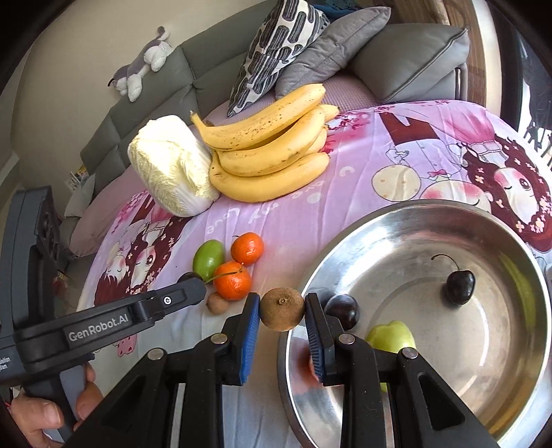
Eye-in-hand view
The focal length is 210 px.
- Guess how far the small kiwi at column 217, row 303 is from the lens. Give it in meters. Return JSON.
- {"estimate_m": 0.204}
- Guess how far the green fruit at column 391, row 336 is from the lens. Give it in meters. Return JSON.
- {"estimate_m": 0.112}
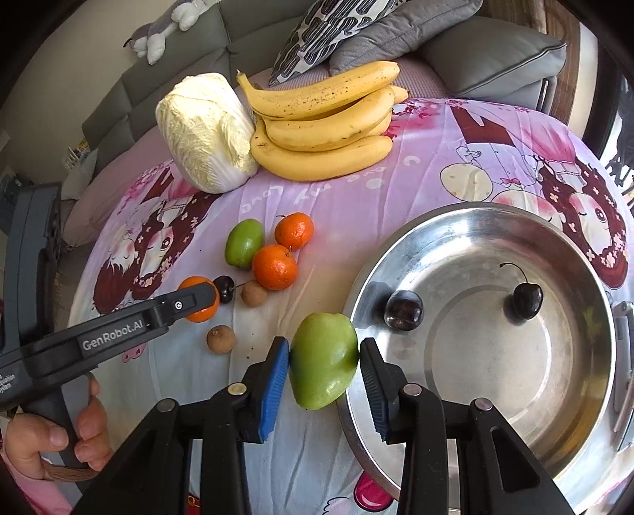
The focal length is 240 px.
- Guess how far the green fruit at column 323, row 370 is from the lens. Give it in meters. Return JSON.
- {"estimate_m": 0.105}
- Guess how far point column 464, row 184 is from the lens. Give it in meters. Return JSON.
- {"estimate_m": 0.200}
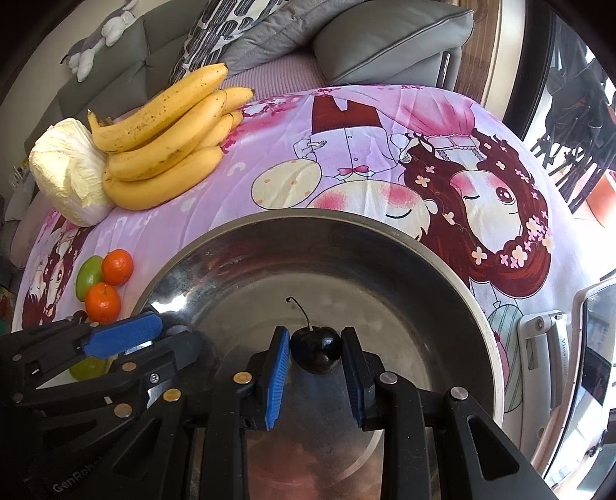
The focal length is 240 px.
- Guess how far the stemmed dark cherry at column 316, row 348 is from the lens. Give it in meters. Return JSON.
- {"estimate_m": 0.109}
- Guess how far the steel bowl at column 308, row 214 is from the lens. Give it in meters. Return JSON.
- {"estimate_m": 0.138}
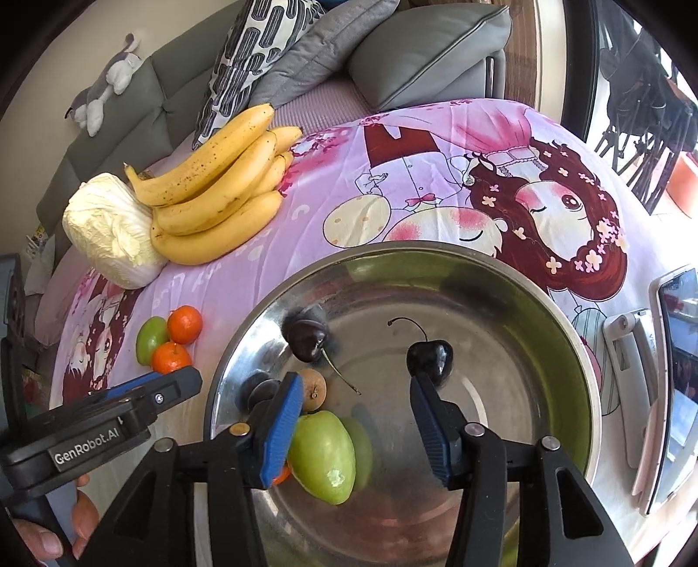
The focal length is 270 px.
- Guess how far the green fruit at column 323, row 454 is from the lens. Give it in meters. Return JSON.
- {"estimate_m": 0.118}
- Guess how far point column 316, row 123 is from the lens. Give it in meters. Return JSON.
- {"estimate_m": 0.365}
